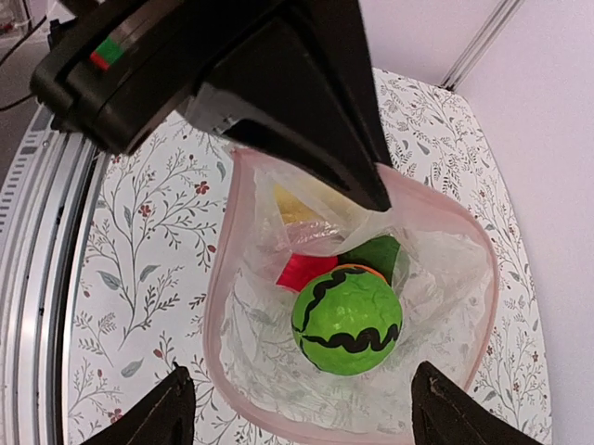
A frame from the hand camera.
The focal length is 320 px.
How far to the left or right of where the gripper is pointing is the striped green ball at pixel (347, 320), in m? Roughly is fine.
0.03 meters to the right.
Guess how far the striped green ball at pixel (347, 320) is from the lens. (Unit: m) Roughly is fine.
0.19 meters.
